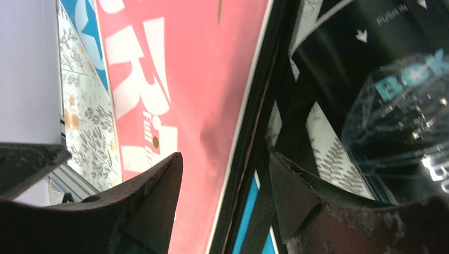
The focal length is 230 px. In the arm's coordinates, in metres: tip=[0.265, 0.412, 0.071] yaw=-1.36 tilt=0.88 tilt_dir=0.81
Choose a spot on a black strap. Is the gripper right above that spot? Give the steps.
Black strap: at (291, 121)
Going straight down, the gripper lands at: (239, 151)
Offset right in the picture ≈ 0.022 m
Offset up in the picture ≈ 0.018 m
Picture right, in the arm's axes = (cos(yaw), sin(yaw)) = (cos(-1.36), sin(-1.36)) = (0.209, -0.978)
Picture up, in the arm's axes = (-sin(yaw), cos(yaw)) = (0.978, 0.209)
Move = offset right · picture right + offset up · picture up = 0.022 · (0.209, -0.978) + 0.018 · (0.978, 0.209) = (0.022, -0.018) m
New position = tip + move = (0.265, 0.412) + (0.022, -0.018) = (0.287, 0.394) m
Length of the move = √(0.022² + (-0.018)²) = 0.028 m
Lined up (within 0.02 m)? 0.028 ≥ 0.02, so no
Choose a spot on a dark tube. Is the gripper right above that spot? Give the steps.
Dark tube: at (370, 69)
Going straight down, the gripper lands at: (239, 151)
Offset right in the picture ≈ 0.077 m
Offset up in the picture ≈ 0.053 m
Picture right, in the arm's axes = (cos(yaw), sin(yaw)) = (cos(-1.36), sin(-1.36)) = (0.209, -0.978)
Picture up, in the arm's axes = (-sin(yaw), cos(yaw)) = (0.978, 0.209)
Move = offset right · picture right + offset up · picture up = 0.077 · (0.209, -0.978) + 0.053 · (0.978, 0.209) = (0.068, -0.064) m
New position = tip + move = (0.265, 0.412) + (0.068, -0.064) = (0.333, 0.348) m
Length of the move = √(0.068² + (-0.064)²) = 0.093 m
Lined up (within 0.02 m)? 0.093 ≥ 0.02, so no
